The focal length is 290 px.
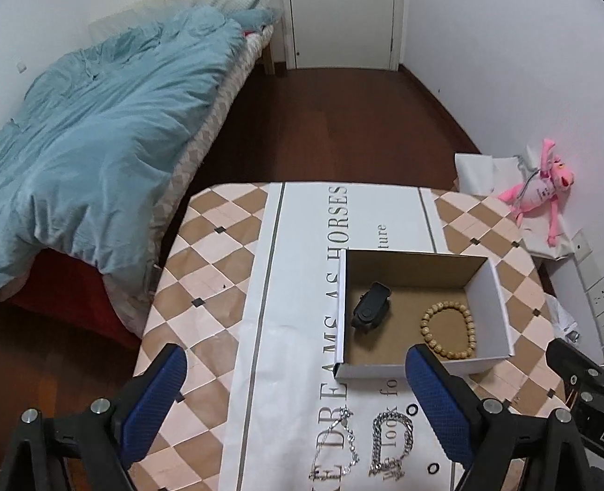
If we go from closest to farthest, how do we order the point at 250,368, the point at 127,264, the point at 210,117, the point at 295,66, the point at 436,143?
the point at 250,368 < the point at 127,264 < the point at 210,117 < the point at 436,143 < the point at 295,66

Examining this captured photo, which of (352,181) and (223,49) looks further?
(352,181)

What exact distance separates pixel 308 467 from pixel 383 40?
101.41 inches

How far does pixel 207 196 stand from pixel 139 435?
0.441m

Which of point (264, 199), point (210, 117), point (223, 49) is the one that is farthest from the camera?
point (223, 49)

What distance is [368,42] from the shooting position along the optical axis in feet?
6.091

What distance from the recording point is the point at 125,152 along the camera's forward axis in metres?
0.361

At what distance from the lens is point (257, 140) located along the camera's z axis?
4.513 ft

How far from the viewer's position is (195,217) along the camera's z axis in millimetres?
435

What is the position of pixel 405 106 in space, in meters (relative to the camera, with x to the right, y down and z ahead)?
(0.669, -0.903, 1.607)

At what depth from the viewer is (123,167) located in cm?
35.6

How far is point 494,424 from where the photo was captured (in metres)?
0.056

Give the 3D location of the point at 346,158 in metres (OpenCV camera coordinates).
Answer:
(0.206, -0.399, 1.255)

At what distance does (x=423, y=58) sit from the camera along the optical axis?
61.19 inches

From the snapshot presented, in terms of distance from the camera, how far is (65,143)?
32.9cm

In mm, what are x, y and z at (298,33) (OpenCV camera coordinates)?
(-13, -1689, 1819)

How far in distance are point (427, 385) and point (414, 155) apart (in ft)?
4.505

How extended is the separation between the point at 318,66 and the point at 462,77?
130.2cm

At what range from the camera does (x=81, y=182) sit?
31.5 centimetres

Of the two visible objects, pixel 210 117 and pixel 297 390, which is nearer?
pixel 297 390

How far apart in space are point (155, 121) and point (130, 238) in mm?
236

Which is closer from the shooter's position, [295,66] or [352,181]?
[352,181]

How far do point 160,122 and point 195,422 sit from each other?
48.7cm
